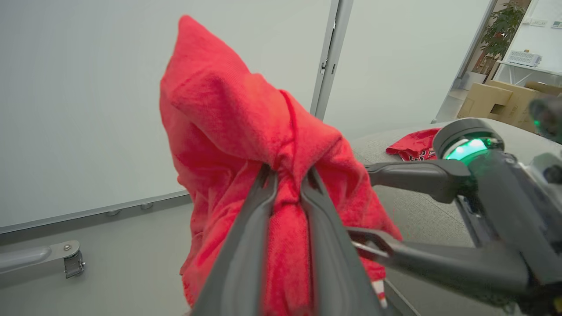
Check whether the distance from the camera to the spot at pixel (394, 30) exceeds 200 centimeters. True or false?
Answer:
False.
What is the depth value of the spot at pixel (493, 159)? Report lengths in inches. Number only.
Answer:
4.6
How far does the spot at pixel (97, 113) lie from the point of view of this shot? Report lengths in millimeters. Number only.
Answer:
474
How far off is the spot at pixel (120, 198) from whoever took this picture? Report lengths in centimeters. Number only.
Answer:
59.5
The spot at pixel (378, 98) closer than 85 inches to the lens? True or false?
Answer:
True.
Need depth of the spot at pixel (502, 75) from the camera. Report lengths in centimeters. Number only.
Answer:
288.7
